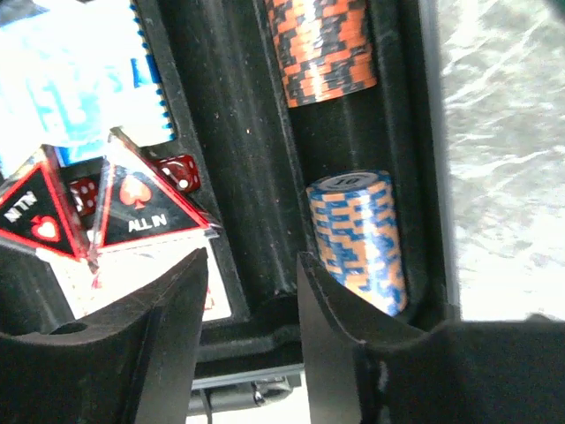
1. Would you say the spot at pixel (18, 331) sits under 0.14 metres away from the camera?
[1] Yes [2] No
2
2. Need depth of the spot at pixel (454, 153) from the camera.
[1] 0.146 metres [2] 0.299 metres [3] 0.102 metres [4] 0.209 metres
4
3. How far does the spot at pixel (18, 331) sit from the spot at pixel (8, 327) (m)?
0.006 metres
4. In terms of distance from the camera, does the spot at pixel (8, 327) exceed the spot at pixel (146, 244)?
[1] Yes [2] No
1
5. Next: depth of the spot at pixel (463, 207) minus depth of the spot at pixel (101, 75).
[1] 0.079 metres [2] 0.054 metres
2
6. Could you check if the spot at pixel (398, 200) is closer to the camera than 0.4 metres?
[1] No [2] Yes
2
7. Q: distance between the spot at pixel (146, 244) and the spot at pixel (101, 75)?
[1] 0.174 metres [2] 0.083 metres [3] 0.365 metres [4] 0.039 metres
2
